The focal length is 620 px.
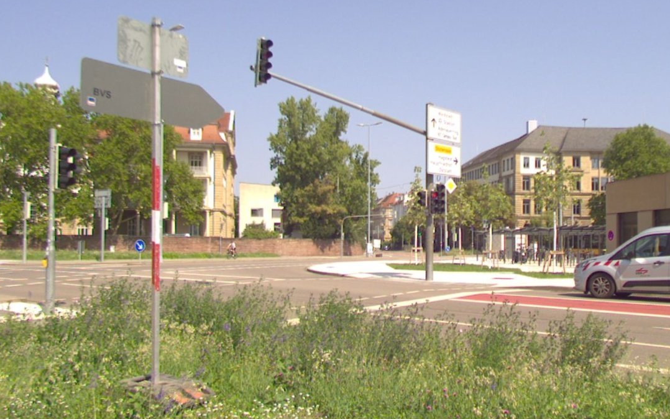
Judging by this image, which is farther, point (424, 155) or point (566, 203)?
point (566, 203)

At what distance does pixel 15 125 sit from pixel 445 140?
6300cm

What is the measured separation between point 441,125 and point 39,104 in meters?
60.8

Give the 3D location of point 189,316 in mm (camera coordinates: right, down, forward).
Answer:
(-1761, 1283, 7819)

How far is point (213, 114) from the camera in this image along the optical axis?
5200 mm

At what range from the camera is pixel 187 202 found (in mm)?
76715

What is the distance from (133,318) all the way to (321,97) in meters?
11.8

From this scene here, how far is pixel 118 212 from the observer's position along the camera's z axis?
75.9 meters

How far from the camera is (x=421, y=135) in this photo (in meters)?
21.8

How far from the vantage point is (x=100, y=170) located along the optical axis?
6833 centimetres

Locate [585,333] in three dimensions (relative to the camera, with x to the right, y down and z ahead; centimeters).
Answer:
(386, 186, 920)

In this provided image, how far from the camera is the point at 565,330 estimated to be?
9.48m

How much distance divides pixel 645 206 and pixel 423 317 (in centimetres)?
2252

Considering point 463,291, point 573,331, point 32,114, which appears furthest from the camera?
point 32,114

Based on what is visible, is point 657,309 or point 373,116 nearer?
point 657,309

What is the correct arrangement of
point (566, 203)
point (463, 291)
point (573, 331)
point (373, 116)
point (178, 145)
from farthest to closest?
point (178, 145), point (566, 203), point (373, 116), point (463, 291), point (573, 331)

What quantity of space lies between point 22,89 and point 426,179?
220 ft

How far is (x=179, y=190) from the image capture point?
75094 mm

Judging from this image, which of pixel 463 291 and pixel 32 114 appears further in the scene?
pixel 32 114

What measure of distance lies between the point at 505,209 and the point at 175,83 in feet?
95.5

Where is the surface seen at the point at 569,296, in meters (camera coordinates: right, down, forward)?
(5.88, 2.13, 15.02)

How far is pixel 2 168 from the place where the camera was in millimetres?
73247

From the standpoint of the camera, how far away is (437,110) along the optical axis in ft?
72.6
